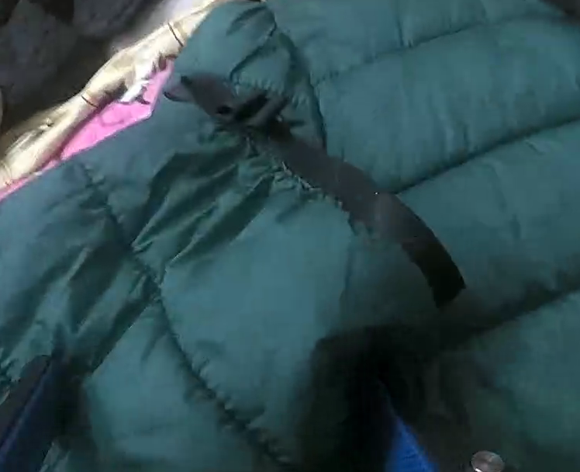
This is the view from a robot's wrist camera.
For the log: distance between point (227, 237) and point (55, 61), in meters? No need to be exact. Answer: My estimate is 0.50 m.
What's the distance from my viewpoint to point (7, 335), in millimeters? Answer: 101 mm from the camera.
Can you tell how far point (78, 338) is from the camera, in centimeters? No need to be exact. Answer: Around 10 cm.
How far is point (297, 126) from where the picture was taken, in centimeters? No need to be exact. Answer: About 15 cm.
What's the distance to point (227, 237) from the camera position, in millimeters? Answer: Looks like 103 mm.
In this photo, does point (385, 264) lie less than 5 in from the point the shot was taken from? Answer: Yes
